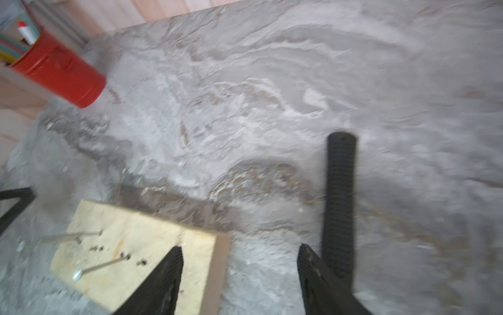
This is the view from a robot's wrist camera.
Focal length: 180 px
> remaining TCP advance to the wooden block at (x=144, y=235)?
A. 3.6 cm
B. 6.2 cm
B
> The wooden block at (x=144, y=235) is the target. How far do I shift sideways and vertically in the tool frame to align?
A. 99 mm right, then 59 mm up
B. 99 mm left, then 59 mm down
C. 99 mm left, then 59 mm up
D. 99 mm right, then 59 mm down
B
